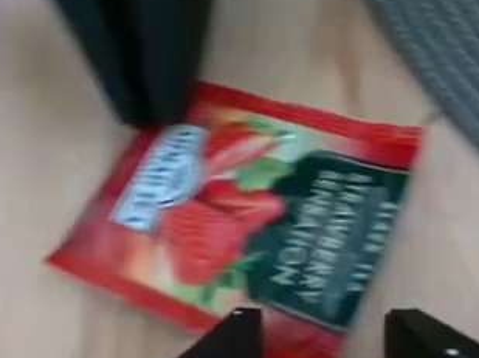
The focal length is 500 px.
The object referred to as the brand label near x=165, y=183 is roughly 1.3 in long.
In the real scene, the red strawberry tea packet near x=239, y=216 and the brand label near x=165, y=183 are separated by 0.9 in, point to point.
